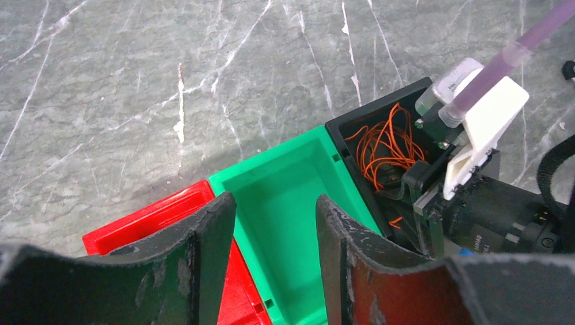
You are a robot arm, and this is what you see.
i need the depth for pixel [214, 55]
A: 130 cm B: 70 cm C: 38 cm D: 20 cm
C: 38 cm
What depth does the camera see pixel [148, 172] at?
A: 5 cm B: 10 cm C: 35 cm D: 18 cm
C: 35 cm
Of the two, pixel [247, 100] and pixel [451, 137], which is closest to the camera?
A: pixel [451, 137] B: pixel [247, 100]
A: pixel [451, 137]
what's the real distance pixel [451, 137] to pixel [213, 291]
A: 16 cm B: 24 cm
A: 16 cm
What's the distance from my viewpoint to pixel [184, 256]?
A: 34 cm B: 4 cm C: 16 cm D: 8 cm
D: 8 cm
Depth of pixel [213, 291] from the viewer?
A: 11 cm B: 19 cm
A: 11 cm
